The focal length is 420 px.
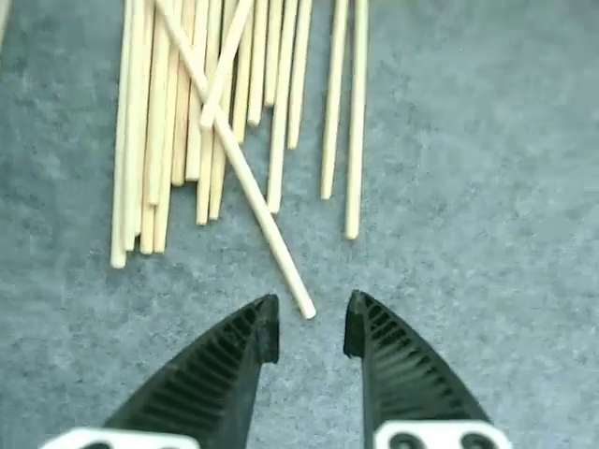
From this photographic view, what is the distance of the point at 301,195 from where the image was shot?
0.742 ft

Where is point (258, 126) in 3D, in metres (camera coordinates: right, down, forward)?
(-0.026, -0.053, 0.227)

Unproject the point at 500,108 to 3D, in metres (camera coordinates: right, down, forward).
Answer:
(0.118, -0.071, 0.260)

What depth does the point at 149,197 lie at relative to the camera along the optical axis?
0.661 feet

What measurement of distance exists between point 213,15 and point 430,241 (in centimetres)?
17.0

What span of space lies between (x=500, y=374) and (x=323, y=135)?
0.542 ft

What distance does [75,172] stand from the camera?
0.203m

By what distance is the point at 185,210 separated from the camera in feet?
0.696

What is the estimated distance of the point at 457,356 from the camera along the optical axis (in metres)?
0.232

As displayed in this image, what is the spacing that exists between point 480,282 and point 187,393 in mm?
196

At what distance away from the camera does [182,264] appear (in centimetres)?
20.8

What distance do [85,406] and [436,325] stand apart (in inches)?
6.98

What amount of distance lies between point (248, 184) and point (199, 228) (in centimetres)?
3.3

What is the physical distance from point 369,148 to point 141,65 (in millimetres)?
125

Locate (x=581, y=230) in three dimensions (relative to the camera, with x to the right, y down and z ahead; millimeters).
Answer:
(168, 4, 259)

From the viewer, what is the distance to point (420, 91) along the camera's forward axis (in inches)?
9.85

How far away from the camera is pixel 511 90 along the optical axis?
0.263m

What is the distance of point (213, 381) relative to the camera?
0.304ft
